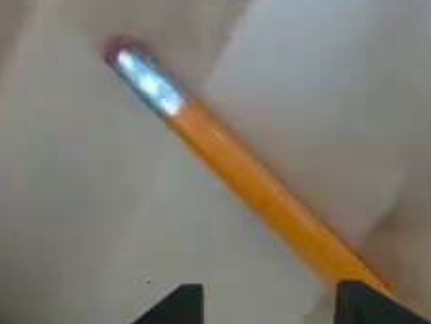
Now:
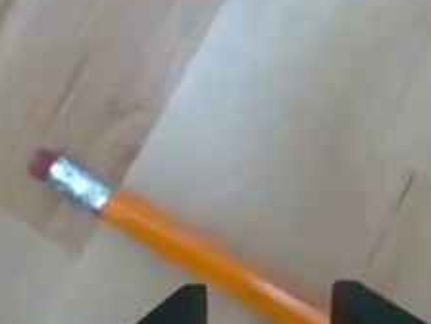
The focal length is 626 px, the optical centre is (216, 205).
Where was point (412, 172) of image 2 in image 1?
out of view
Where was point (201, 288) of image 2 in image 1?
on the gripper
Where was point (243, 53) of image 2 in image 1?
out of view
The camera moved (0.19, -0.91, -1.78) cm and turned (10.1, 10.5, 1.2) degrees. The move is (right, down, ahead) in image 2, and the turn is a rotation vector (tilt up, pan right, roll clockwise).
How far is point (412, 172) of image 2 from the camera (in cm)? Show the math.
Same point in image 1: out of view, so can't triangulate
Estimated depth ≈ 13.2 cm
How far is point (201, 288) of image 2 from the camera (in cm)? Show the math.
Same point in image 1: it moves with the camera, so can't triangulate
Estimated depth ≈ 10.3 cm
